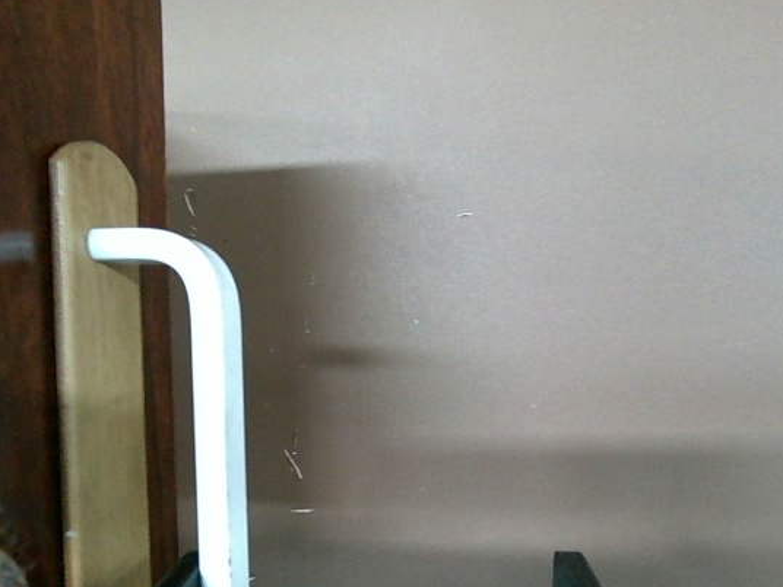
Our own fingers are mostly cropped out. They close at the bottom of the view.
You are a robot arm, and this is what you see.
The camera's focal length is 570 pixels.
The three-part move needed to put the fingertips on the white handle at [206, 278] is 40 mm to the left, 82 mm up and 25 mm back.
